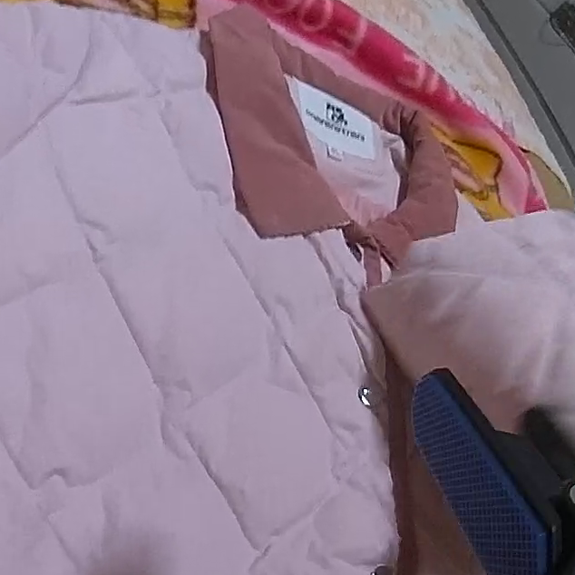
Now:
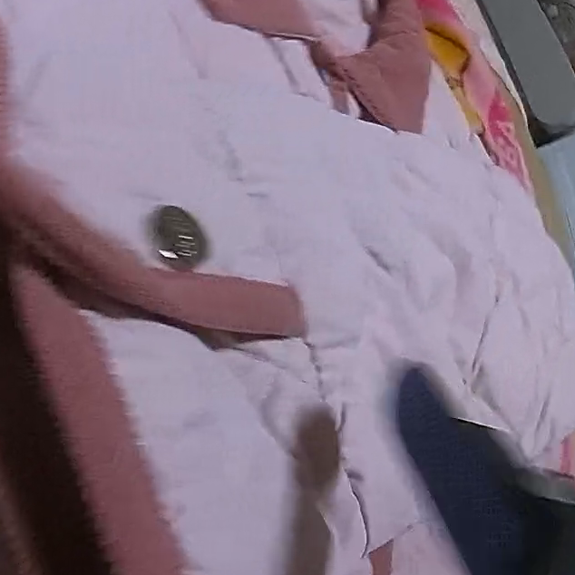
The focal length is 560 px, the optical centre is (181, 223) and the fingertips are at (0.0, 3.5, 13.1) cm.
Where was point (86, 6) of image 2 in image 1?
[162, 259]
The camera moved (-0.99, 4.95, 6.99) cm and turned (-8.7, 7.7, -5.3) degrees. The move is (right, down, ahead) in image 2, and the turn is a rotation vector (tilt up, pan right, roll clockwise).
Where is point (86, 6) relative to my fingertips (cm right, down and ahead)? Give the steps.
In image 1: (162, 259)
Lens distortion: too large to triangulate
Depth by eye ≈ 17.6 cm
Right of the camera ≈ -3.2 cm
Down from the camera ≈ -7.3 cm
From the fingertips = (right, down, depth) − fingertips = (-3.2, -7.3, 17.6) − (0.0, 3.5, 13.1) = (-3.2, -10.8, 4.5) cm
Between the fingers? no
